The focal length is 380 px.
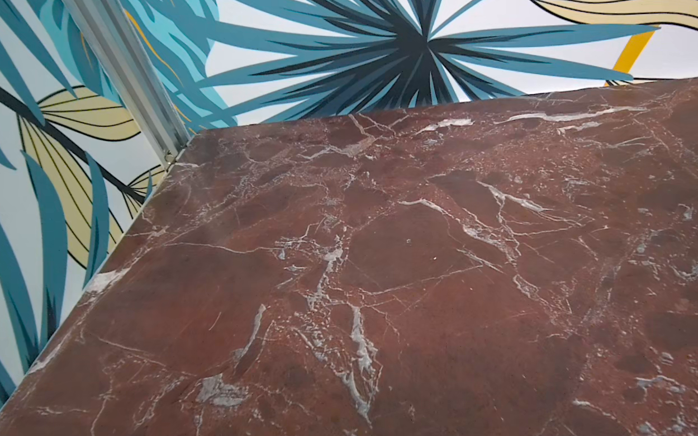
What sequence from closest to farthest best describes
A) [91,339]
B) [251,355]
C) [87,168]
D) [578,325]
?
[578,325], [251,355], [91,339], [87,168]

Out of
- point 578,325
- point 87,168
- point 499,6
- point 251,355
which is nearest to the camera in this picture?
point 578,325

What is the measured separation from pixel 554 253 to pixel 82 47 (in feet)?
1.53

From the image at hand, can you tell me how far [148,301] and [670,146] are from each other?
415mm

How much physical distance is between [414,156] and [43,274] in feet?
1.10

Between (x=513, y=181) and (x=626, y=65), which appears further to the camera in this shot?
(x=626, y=65)

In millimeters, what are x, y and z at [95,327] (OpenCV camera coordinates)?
(-176, 73, 272)

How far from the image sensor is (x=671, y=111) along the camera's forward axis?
0.32 metres

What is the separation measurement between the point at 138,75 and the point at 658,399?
50.6 cm

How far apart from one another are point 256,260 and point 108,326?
4.23 inches

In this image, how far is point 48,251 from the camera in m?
0.35

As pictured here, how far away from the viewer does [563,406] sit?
17.2 cm

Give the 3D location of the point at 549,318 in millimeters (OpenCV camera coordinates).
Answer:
(115, 55, 206)

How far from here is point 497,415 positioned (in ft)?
0.58

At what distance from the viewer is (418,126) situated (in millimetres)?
376

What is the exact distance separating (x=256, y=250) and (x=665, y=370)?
10.43 inches

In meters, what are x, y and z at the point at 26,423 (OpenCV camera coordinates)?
(-0.190, 0.115, 0.230)

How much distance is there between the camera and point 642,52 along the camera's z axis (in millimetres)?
368

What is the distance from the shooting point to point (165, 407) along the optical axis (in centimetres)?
21.7

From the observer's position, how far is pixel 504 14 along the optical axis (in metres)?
0.37

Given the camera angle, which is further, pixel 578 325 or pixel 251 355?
pixel 251 355

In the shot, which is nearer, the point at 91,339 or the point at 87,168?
the point at 91,339

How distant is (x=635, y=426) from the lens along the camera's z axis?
0.16 m
